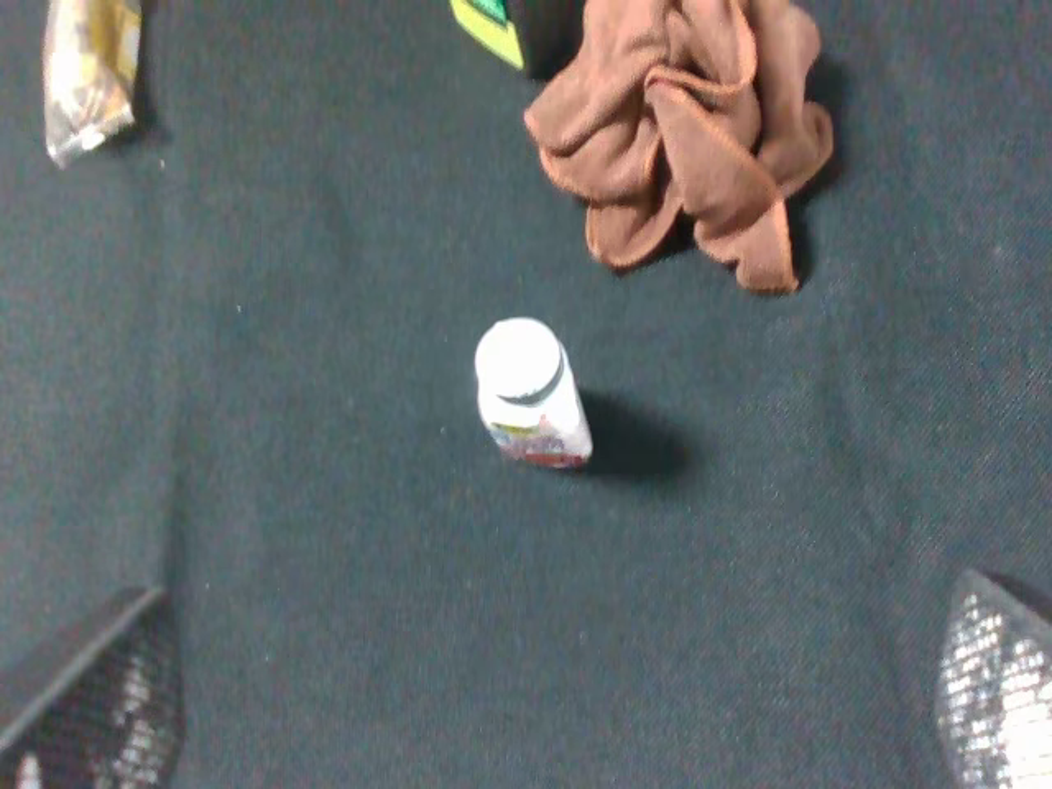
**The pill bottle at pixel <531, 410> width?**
roughly 3.8cm

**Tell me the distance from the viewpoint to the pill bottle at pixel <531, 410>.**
roughly 36.6cm

